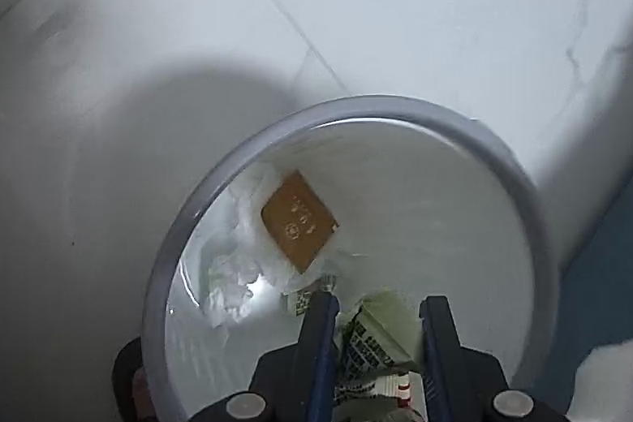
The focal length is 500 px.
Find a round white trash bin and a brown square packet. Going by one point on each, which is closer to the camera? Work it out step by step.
Round white trash bin: pixel (527, 196), depth ≈ 24.3 cm
Brown square packet: pixel (297, 221), depth ≈ 38.8 cm
Depths: 24.3 < 38.8
Closer: round white trash bin
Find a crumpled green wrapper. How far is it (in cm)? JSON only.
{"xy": [381, 395], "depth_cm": 11.9}
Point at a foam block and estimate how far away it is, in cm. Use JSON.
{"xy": [624, 387], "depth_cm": 12.7}
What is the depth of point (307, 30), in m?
0.430
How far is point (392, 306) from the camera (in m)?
0.132
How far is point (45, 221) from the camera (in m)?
0.334
